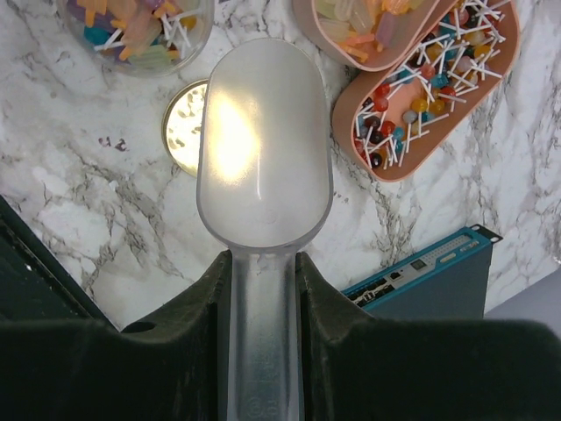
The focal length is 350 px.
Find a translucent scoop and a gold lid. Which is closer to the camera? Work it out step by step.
Translucent scoop: at (266, 184), depth ≈ 13.7 cm
Gold lid: at (181, 122), depth ≈ 27.0 cm
Depths: 13.7 < 27.0
Closer to the camera: translucent scoop
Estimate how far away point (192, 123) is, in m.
0.273
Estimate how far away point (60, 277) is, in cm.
30.0
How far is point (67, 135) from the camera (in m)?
0.253
